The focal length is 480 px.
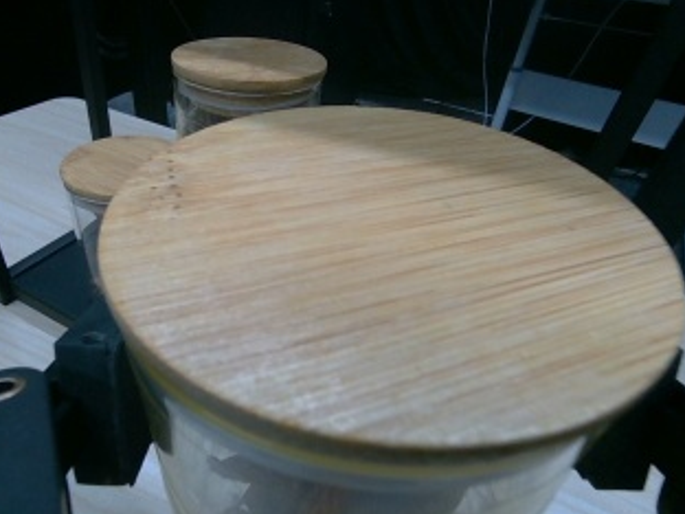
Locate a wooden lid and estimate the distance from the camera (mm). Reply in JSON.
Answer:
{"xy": [387, 277], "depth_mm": 65}

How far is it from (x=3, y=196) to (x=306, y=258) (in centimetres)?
42.9

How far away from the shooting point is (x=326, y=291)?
62mm

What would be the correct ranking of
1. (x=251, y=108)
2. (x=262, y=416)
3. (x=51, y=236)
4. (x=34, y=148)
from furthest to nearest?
1. (x=34, y=148)
2. (x=51, y=236)
3. (x=251, y=108)
4. (x=262, y=416)

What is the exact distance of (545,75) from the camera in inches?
68.23

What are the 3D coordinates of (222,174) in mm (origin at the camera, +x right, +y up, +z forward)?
(-21, 14, 80)

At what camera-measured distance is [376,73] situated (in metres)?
2.212

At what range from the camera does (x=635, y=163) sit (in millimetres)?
2026

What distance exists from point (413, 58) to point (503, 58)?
0.389 metres

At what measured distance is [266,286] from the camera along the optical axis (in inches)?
2.40

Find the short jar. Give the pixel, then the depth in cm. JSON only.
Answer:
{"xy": [102, 172], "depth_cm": 23.7}

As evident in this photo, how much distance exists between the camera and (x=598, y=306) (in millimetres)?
65

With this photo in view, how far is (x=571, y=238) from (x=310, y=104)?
149 millimetres

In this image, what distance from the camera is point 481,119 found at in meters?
2.064

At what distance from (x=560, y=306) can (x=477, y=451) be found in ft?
0.083

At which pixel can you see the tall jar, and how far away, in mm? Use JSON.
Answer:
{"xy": [249, 73], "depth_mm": 186}

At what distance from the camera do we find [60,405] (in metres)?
0.072

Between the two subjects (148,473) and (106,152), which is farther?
(106,152)

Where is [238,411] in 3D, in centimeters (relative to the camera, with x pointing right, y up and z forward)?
(-1.1, -1.6, 4.9)

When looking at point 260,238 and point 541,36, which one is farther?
point 541,36
